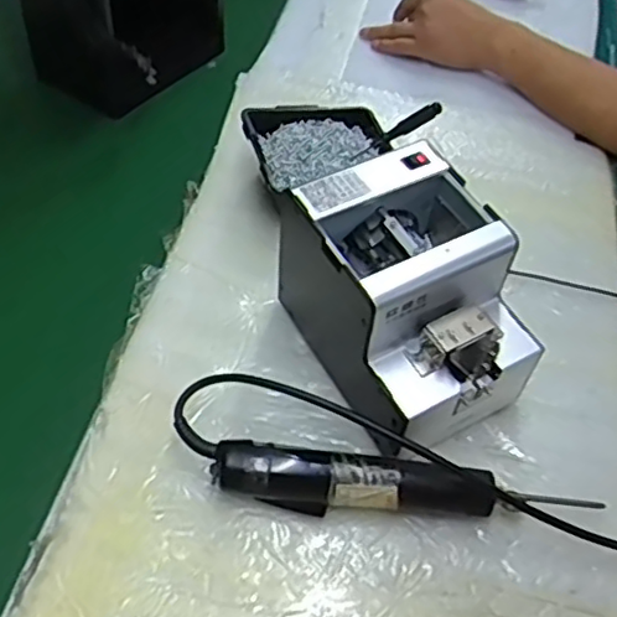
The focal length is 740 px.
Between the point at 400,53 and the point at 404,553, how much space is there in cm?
61.4

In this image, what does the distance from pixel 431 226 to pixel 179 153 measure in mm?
348

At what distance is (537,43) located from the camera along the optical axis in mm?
819

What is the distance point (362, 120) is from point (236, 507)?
0.411 metres

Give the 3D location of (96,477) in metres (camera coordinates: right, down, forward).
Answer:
(-0.155, 0.124, 0.546)

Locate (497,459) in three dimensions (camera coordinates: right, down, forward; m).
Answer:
(0.146, 0.116, 0.575)

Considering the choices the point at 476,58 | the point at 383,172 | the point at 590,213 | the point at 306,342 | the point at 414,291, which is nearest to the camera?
the point at 414,291

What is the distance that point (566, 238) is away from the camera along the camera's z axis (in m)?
0.716

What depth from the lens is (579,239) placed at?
0.717m

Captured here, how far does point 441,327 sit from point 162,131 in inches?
17.84

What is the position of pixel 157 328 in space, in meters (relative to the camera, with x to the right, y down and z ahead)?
(-0.128, 0.017, 0.633)

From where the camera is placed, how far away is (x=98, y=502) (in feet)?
1.750

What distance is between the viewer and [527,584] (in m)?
0.520

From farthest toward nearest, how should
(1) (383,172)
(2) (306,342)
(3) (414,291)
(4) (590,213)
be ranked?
(4) (590,213) → (2) (306,342) → (1) (383,172) → (3) (414,291)

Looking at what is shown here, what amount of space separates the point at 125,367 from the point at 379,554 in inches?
9.80

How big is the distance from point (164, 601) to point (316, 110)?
1.548ft

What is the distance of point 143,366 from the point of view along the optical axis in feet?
2.000

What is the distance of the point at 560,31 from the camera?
1055 mm

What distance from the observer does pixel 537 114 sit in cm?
83.7

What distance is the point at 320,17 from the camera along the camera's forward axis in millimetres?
962

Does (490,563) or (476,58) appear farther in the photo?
(476,58)

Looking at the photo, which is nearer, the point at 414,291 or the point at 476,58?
the point at 414,291

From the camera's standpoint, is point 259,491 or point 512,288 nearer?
point 259,491
